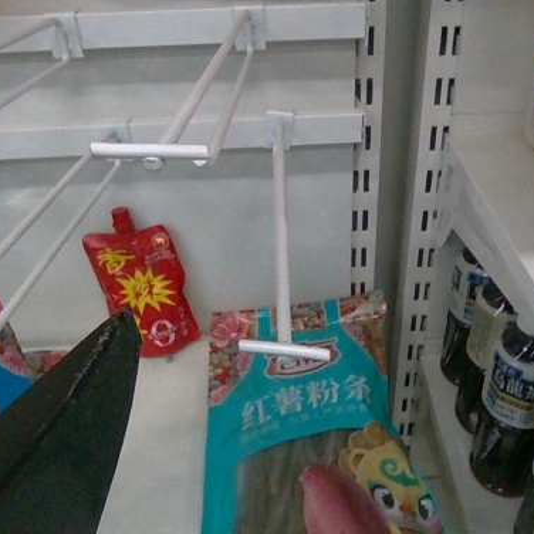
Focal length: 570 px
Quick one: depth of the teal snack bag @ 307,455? 478 mm
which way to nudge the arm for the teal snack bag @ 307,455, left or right left
